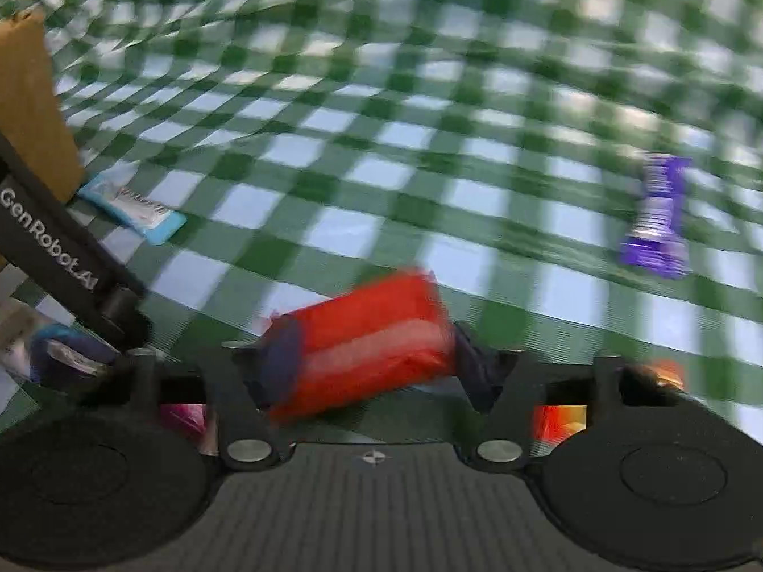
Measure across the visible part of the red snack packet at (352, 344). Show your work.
Actual size ~ 3.4 cm
Edge pixels: (339, 297), (368, 397)
Size in pixels = sqrt((368 - 339)**2 + (397 - 297)**2) = 104 px
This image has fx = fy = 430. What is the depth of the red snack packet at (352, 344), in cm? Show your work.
Depth = focal length * actual size / size in pixels = 430 * 3.4 / 104 = 14.1 cm
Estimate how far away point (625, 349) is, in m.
0.158
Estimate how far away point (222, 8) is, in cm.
37.7
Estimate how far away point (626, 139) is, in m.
0.293
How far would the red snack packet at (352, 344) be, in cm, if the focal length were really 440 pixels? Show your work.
Depth = focal length * actual size / size in pixels = 440 * 3.4 / 104 = 14.4 cm
